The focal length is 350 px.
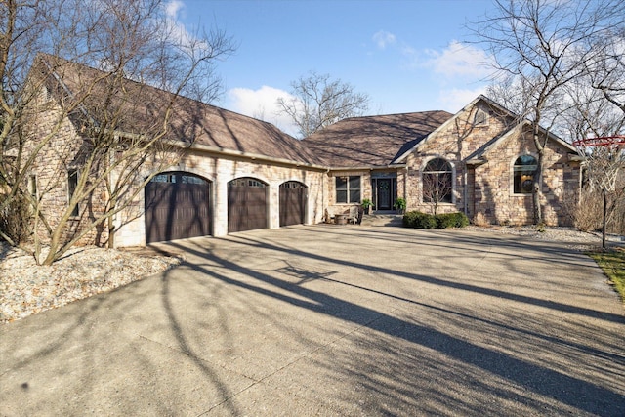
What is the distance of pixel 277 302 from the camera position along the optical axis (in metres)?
5.57

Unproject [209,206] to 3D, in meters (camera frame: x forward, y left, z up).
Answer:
(13.32, 3.91, 0.07)

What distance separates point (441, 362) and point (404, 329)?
0.92m

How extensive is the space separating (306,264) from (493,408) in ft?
19.4

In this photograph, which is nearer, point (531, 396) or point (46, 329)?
point (531, 396)

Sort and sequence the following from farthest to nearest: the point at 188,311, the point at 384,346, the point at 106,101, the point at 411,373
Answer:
1. the point at 106,101
2. the point at 188,311
3. the point at 384,346
4. the point at 411,373

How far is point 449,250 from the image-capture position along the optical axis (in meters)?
10.3

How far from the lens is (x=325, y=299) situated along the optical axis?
5707mm

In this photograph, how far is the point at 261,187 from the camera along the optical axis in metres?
15.9

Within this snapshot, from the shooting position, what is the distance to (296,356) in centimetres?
371

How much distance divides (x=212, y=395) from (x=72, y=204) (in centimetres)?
594

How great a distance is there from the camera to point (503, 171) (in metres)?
17.1

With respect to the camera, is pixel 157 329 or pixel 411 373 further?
pixel 157 329

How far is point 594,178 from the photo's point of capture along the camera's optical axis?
15.5 metres

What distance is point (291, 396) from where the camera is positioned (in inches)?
117

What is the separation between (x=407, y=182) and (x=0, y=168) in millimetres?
16395

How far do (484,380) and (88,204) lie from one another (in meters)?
11.2

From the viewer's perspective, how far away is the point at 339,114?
3884cm

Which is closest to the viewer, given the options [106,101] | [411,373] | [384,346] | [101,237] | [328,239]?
[411,373]

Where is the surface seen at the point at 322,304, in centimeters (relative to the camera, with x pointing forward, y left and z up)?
(547, -16, -149)

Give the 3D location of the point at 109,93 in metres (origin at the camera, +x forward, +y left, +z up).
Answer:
(7.36, 4.25, 2.42)

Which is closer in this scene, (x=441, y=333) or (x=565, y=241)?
(x=441, y=333)

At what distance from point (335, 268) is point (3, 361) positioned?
18.8 feet
